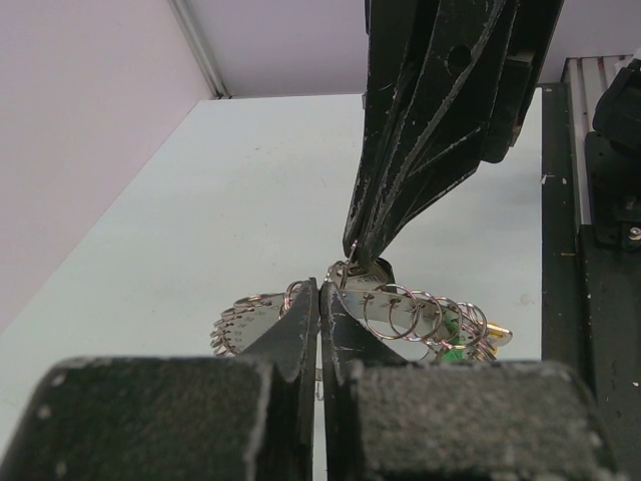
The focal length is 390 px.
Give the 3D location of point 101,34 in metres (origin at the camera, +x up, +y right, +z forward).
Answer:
(0.361, -0.384, 0.669)

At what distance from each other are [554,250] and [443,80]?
1.283ft

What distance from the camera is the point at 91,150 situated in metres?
0.676

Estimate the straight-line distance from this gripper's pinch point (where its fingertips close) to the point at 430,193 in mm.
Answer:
70

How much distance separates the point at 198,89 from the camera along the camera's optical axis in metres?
0.900

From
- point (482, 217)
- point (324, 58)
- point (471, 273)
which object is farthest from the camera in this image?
point (324, 58)

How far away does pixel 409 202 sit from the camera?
6.78 inches

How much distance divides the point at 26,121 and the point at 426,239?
0.605 meters

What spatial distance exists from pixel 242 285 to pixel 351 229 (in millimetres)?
385

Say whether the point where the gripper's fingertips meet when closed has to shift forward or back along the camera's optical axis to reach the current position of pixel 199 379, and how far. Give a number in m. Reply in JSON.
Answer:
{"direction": "back", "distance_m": 0.115}

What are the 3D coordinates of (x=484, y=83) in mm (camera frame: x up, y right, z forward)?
(64, 64, 156)

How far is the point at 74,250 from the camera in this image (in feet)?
2.161

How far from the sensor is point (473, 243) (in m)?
0.479

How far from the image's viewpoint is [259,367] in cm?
3.8

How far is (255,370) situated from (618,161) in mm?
558

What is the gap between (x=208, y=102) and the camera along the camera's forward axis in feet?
2.895

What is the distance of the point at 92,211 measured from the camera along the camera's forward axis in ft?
2.261

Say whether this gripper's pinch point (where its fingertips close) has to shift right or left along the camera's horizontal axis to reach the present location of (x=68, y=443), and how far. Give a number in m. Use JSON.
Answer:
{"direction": "left", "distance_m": 0.018}

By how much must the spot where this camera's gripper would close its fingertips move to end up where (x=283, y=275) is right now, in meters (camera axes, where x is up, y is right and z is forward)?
(-0.024, -0.050, 0.366)

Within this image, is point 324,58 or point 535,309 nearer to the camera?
point 535,309

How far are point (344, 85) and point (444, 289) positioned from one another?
22.08 inches

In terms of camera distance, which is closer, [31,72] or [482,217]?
[482,217]

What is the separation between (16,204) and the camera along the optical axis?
0.577 metres

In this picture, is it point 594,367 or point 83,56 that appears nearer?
point 594,367

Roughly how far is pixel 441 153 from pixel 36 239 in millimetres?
665

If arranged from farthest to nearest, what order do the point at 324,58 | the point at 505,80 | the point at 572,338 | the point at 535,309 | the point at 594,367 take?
the point at 324,58
the point at 535,309
the point at 572,338
the point at 594,367
the point at 505,80

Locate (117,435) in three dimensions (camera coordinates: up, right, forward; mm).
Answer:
(-15, -17, 31)
